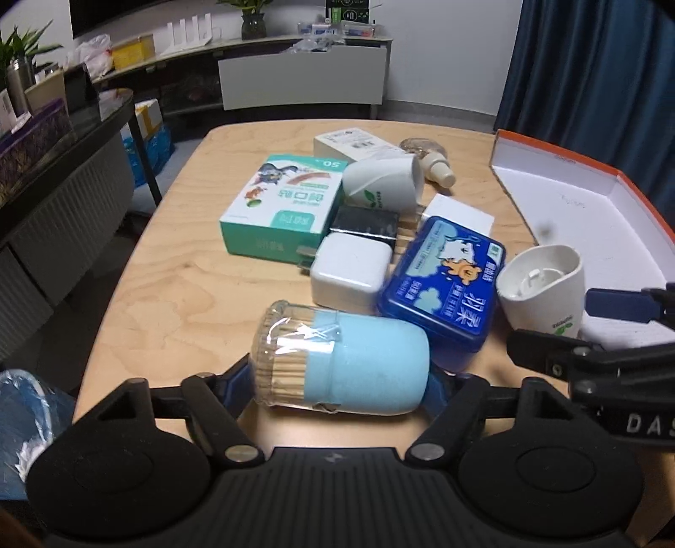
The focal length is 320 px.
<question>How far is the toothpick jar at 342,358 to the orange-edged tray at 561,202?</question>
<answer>34.2 cm.</answer>
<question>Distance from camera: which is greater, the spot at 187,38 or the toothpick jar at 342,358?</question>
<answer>The spot at 187,38.</answer>
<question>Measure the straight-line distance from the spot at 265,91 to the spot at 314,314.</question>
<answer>113.4 cm.</answer>
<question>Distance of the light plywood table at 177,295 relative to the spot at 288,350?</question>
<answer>12.8 cm.</answer>
